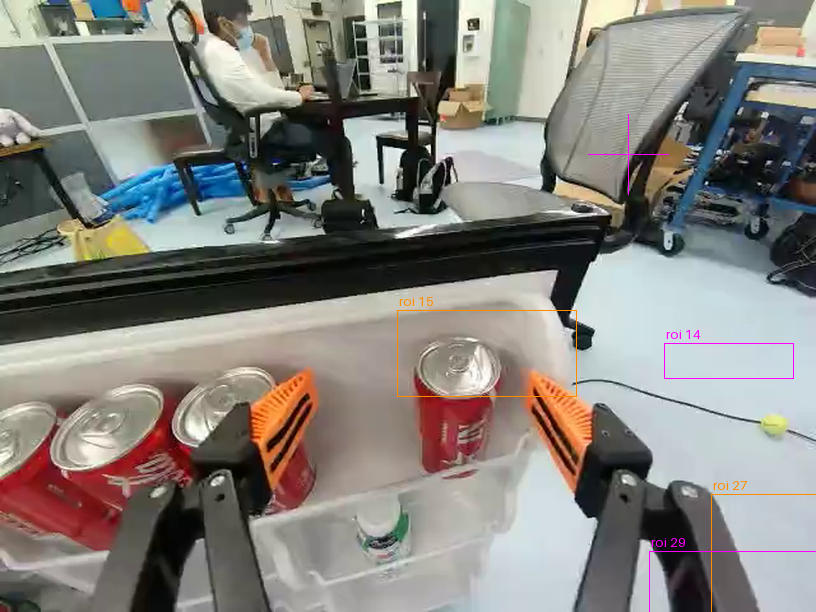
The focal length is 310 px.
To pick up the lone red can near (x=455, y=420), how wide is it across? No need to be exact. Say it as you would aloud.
fifty-one millimetres
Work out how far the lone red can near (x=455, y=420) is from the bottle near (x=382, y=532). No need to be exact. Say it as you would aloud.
one hundred seventy-one millimetres
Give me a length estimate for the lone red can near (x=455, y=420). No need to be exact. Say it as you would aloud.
eighty-seven millimetres
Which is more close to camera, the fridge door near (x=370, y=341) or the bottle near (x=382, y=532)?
the fridge door
